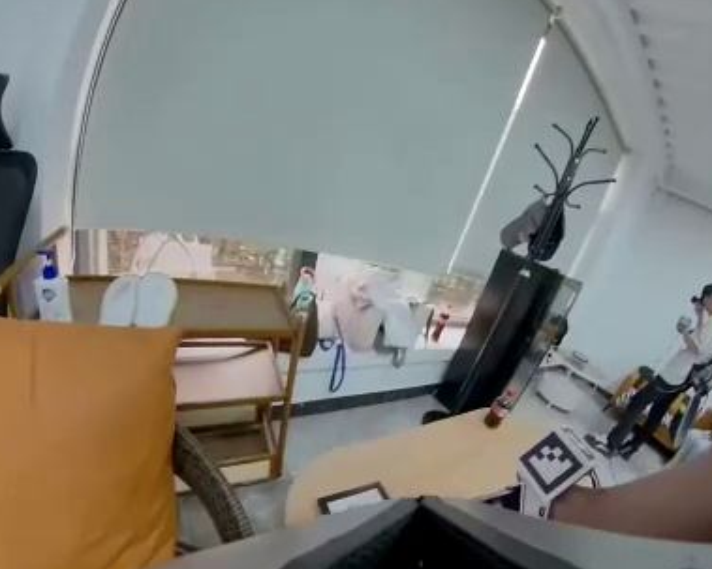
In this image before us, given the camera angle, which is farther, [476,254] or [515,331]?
[476,254]

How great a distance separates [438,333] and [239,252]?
4.255ft

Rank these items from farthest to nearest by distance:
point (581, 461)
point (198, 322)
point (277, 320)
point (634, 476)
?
point (634, 476) > point (277, 320) > point (198, 322) > point (581, 461)

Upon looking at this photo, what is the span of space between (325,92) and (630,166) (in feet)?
10.891

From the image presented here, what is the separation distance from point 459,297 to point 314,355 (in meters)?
1.253

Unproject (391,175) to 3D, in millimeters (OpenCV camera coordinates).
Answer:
(166, -558, 1448)

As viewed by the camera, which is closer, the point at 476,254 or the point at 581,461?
the point at 581,461

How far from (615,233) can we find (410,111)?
2.772 metres

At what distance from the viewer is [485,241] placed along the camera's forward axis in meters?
1.906

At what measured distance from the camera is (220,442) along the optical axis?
1111 millimetres

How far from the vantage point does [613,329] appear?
8.771ft

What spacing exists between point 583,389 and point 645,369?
102.4cm

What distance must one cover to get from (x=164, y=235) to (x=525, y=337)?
74.85 inches

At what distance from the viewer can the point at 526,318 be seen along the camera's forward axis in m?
1.447

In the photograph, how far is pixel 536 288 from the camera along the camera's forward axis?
1.378m

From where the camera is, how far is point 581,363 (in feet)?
6.902

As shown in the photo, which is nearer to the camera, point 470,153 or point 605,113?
point 470,153

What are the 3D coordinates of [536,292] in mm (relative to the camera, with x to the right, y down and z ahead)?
(991, 5, 1392)

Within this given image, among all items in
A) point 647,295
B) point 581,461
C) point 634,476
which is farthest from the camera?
point 647,295

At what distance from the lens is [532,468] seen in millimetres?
218

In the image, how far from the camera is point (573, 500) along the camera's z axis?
0.566 feet

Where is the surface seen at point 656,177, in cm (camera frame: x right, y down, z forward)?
(364.9, -165.6, 242.8)

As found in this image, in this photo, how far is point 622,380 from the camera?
242.4 centimetres
